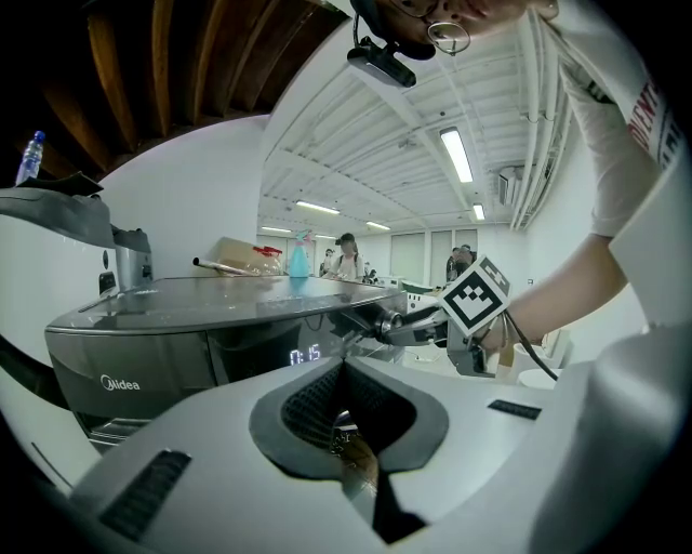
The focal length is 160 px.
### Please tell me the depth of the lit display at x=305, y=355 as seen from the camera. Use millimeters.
177 mm

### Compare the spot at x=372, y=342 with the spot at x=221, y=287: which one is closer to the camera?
the spot at x=372, y=342

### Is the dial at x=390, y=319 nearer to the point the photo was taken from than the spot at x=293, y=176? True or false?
true

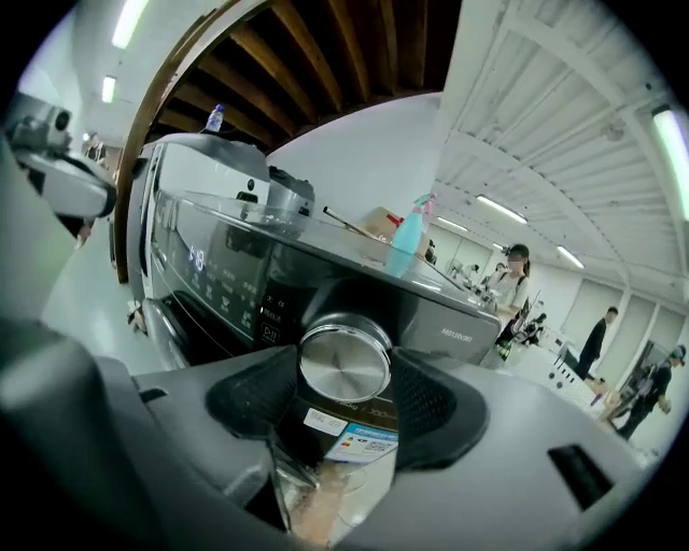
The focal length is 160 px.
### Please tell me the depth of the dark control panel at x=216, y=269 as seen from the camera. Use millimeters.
127 mm

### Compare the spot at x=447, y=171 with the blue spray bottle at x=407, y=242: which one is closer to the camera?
the blue spray bottle at x=407, y=242

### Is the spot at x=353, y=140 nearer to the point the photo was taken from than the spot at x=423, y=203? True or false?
false

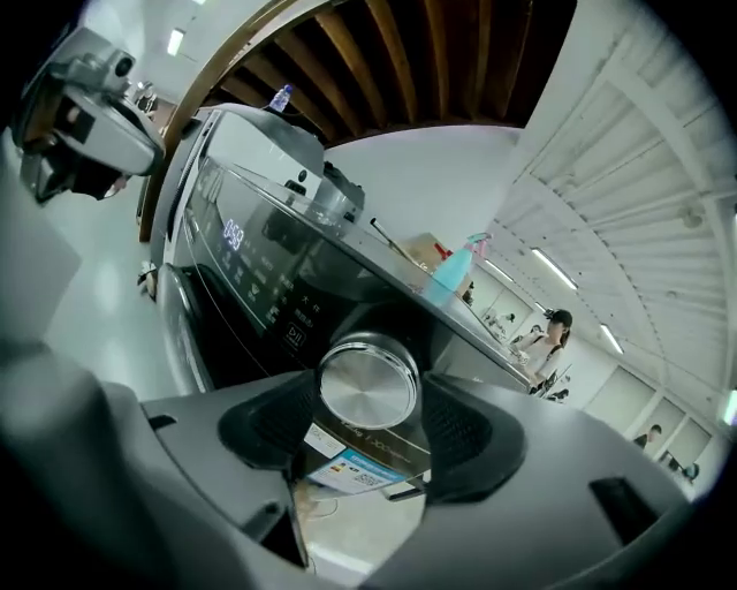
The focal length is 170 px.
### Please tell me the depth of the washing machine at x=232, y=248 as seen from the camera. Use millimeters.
141 mm

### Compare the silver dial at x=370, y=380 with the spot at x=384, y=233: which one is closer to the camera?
the silver dial at x=370, y=380

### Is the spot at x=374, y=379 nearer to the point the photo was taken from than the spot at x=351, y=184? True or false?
true

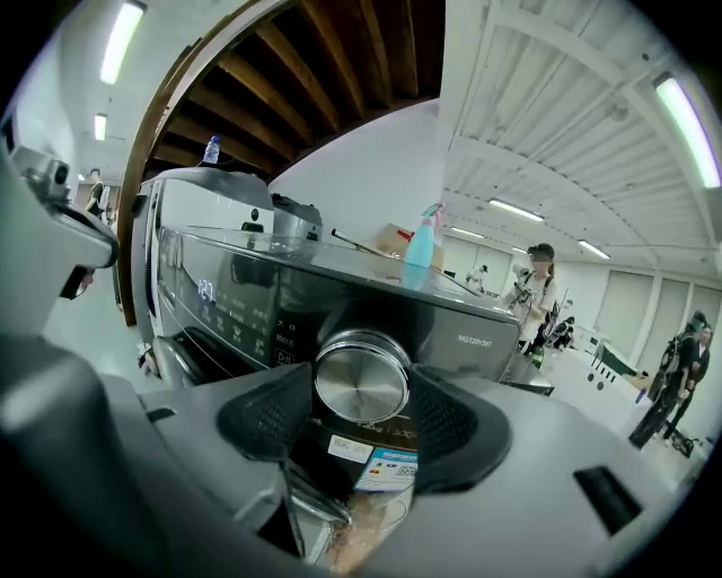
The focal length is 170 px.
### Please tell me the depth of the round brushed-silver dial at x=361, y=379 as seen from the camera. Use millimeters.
96 mm

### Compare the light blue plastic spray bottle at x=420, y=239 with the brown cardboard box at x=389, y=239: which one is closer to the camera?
the light blue plastic spray bottle

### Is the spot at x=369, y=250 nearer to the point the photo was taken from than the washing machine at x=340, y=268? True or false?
false

